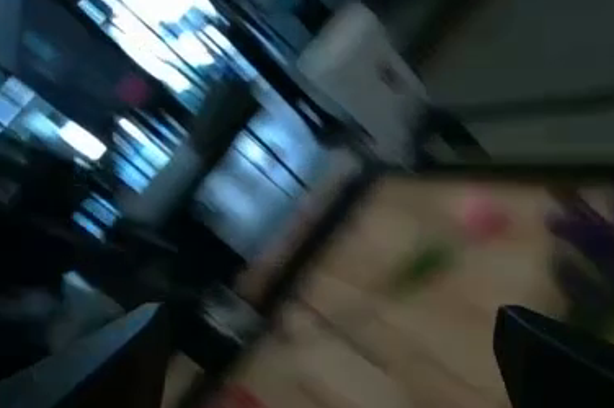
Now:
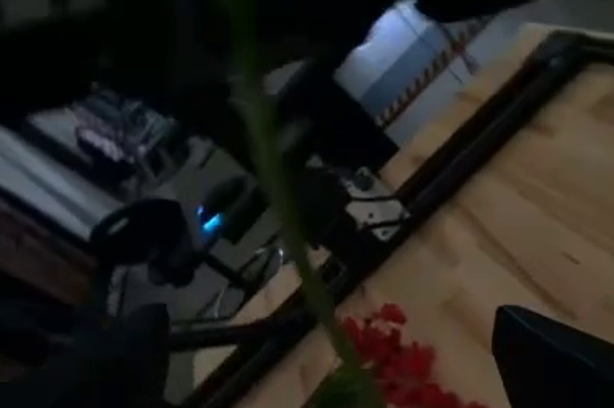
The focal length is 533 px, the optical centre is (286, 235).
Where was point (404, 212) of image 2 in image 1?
[257, 317]
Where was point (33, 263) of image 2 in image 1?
out of view
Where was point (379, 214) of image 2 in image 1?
[235, 321]
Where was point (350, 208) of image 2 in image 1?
[209, 319]
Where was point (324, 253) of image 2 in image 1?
[192, 370]
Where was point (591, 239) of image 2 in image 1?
[395, 300]
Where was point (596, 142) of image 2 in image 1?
[392, 230]
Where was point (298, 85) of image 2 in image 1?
[161, 227]
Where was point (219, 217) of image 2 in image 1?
hidden
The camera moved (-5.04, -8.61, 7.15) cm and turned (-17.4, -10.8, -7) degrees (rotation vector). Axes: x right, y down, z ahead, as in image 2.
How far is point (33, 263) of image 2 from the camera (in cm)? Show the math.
Match in image 1: out of view, so can't triangulate
Depth by eye ≈ 373.6 cm
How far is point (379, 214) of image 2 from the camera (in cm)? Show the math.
Match in image 1: (235, 321)
Lens distortion: small
Without the rotation = (235, 321) rotated by (17.4, 10.8, 7) degrees = (336, 157)
Parallax in y = 157 − 214 = -57 px
Pixels from centre = 157 − 235 = -78 px
Depth = (focal length × move down − pixels from centre × move ahead) ÷ parallax = (533 × (-8.61) − (-78) × 7.15) ÷ (-57) = (-4589.13 − (-557.7)) ÷ (-57) = -4031.43 ÷ (-57) = 70.7 cm
